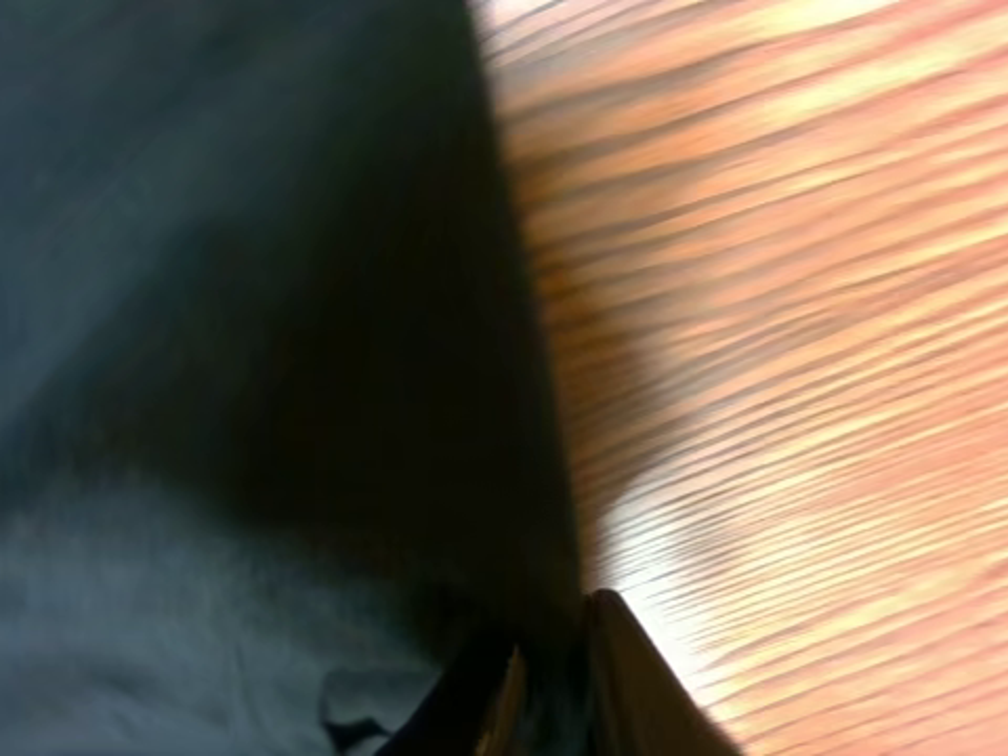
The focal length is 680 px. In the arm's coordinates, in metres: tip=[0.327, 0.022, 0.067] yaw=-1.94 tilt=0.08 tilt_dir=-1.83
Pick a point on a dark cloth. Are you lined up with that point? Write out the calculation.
Dark cloth: at (208, 358)
Where the gripper would land: (534, 396)
Gap right in the picture: about -0.074 m
Gap up in the picture: about 0.011 m
Picture right, in the arm's axes = (cos(yaw), sin(yaw)) = (cos(-1.94), sin(-1.94)) = (-0.361, -0.933)
Picture up, in the arm's axes = (-sin(yaw), cos(yaw)) = (0.933, -0.361)
Move = gap right * picture right + gap up * picture up = -0.074 * (-0.361, -0.933) + 0.011 * (0.933, -0.361) = (0.037, 0.065) m
New position = tip + move = (0.327, 0.022) + (0.037, 0.065) = (0.364, 0.087) m
Distance to move = sqrt(0.037^2 + 0.065^2) = 0.075 m
Lined up (within 0.02 m)? 0.075 >= 0.02, so no
